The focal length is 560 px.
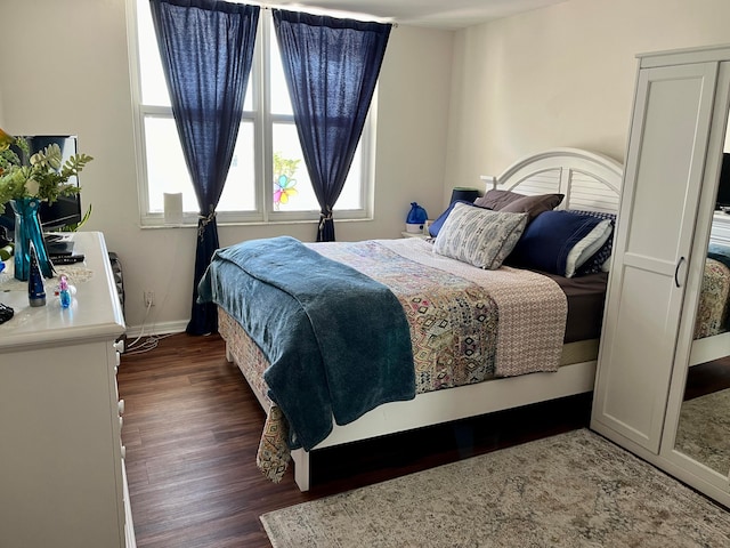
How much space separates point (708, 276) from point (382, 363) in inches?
56.4

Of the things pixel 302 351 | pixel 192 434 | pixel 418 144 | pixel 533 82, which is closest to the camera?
pixel 302 351

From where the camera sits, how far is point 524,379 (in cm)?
283

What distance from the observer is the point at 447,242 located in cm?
354

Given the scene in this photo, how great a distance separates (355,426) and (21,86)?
309cm

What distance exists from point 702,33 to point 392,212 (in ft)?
8.72

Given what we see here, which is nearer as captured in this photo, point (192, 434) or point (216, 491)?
point (216, 491)

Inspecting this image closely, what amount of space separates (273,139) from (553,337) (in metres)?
2.75

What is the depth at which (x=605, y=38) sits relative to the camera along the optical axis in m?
3.56

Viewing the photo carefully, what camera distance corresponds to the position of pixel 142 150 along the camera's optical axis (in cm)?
407

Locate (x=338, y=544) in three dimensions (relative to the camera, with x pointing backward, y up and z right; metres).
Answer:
(-2.09, -1.01, -0.10)

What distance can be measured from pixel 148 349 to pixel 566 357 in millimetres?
2787

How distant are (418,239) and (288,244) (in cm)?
119

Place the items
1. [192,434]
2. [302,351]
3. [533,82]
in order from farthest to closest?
[533,82]
[192,434]
[302,351]

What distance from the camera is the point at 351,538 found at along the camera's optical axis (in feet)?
6.97

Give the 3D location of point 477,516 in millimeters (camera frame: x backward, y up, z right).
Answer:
(-2260, -976, 452)

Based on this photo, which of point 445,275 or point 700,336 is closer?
point 700,336

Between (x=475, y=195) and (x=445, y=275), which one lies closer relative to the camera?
(x=445, y=275)

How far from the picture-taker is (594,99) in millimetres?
3660

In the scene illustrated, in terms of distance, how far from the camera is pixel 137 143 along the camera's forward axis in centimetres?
404

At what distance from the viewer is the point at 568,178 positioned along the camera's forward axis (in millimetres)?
3764

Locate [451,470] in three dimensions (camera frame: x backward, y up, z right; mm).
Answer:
(-2574, -902, 395)

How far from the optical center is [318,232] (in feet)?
15.5
